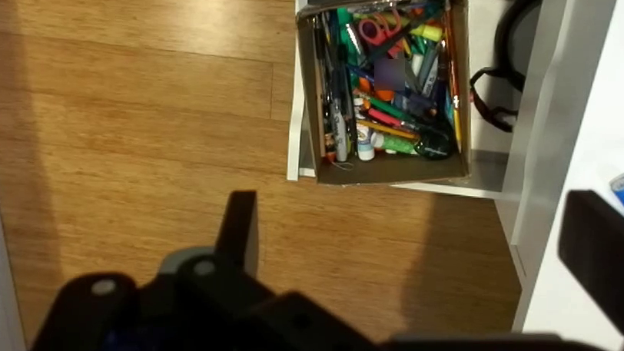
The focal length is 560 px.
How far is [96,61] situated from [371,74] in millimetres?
860

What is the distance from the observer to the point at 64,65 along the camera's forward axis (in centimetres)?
135.4

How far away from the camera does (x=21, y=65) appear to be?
1370mm

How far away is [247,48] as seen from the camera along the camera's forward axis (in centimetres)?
127.1

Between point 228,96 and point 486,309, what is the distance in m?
0.846

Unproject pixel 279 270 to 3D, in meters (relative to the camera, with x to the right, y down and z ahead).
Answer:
(-0.087, 0.252, 1.504)

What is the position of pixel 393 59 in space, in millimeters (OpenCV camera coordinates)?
(105, -151, 725)

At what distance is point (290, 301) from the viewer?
0.320ft

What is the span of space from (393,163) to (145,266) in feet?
3.325

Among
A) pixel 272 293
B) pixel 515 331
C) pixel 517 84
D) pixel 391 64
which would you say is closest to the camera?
pixel 272 293

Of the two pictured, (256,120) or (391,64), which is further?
(256,120)

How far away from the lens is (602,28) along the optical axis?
46.6 centimetres

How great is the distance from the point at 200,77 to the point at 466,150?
0.770m

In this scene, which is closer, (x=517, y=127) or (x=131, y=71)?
(x=517, y=127)

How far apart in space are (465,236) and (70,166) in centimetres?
102.4

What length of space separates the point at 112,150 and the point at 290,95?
49.3cm

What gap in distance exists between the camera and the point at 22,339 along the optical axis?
175.0cm

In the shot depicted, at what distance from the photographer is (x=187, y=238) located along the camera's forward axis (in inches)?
59.34

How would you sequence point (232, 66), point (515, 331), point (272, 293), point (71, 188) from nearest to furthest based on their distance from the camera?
point (272, 293)
point (515, 331)
point (232, 66)
point (71, 188)

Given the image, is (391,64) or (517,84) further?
(517,84)

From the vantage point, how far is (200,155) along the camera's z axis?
1399 mm

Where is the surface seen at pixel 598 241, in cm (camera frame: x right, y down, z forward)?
(7.1, 1.6, 14.2)

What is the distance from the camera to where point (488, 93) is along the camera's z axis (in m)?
0.870
